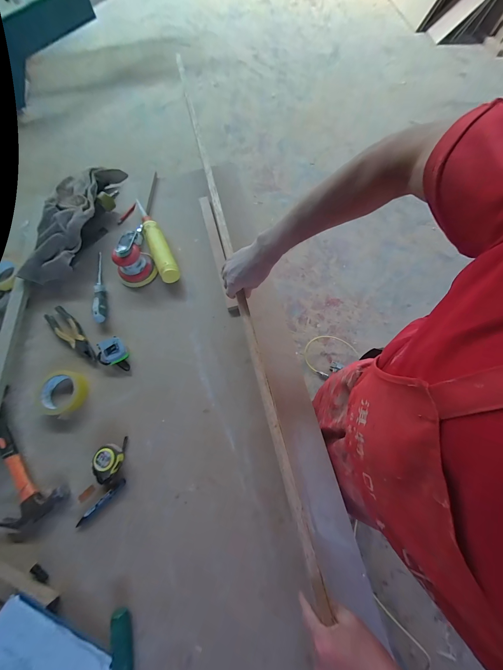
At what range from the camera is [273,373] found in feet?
1.916

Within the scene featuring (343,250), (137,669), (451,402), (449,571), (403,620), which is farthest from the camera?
(343,250)

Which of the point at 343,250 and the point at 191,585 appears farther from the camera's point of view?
the point at 343,250

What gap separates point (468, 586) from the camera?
7.47 inches

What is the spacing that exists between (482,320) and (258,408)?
45.5 centimetres

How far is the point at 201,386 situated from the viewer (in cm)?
59.6

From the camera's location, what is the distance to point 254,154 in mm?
2065

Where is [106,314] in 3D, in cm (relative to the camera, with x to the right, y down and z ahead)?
(-38.7, -5.6, 64.1)

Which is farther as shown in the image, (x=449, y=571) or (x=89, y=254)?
(x=89, y=254)

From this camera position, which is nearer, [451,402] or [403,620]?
[451,402]

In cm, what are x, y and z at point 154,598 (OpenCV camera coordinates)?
(-17.7, 48.1, 43.9)

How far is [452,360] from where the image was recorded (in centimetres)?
18.6

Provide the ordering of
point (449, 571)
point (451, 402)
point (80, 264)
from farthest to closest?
point (80, 264)
point (449, 571)
point (451, 402)

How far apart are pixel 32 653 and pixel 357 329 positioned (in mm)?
1542

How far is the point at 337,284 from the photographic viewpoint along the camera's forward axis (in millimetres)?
1579

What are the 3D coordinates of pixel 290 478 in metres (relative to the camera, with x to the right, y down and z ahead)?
(0.064, 0.232, 0.391)

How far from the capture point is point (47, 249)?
64.6 centimetres

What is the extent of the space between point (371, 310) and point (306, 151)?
5.394 feet

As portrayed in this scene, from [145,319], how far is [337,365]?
1066 millimetres

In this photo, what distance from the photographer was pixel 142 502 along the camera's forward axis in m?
0.485

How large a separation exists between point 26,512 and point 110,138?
2.669 metres

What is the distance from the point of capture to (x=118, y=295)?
666mm

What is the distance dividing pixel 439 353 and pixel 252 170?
2310mm
